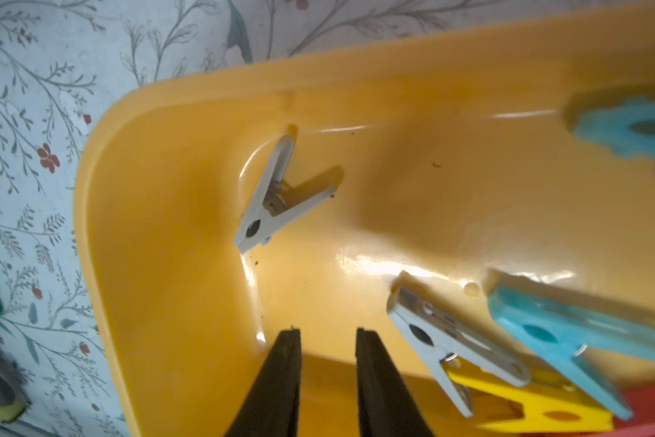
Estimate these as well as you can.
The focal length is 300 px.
Aiming the tool tip at the grey clothespin @ (272, 195) without moving forward requires 1 inch left and 1 inch up.
The along-axis distance from the fingertips to the grey clothespin @ (272, 195) works out to 2 inches.
